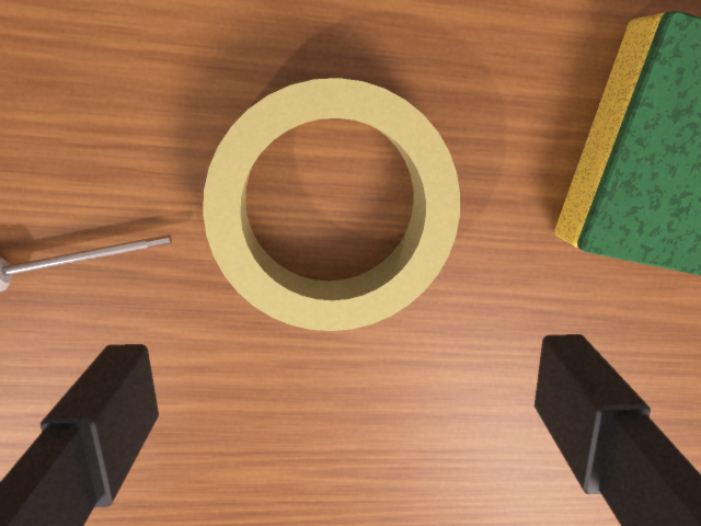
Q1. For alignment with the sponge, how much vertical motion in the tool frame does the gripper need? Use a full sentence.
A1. In the gripper frame, the vertical correction needed to align with the sponge is 2.7 cm up.

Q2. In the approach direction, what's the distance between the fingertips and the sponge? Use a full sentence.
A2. The approach depth from the fingertips to the sponge is about 12.2 cm.

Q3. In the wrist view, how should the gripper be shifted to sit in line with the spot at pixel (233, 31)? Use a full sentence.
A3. The horizontal and vertical correction to target the spot at pixel (233, 31) is 4.3 cm left and 7.4 cm up.

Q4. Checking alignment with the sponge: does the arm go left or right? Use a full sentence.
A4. To center on the sponge, the arm must translate right.

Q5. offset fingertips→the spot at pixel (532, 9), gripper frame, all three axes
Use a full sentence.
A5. In gripper coordinates, the offset from the fingertips to the spot at pixel (532, 9) is 8.0 cm right, 8.3 cm up and 14.7 cm forward.

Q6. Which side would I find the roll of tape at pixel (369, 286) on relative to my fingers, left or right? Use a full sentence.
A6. From the hand's current position, the roll of tape is to the right.

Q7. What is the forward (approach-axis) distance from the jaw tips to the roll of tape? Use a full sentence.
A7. Counting only the direction the gripper points, the roll of tape is ahead of the jaw tips by 12.1 cm.

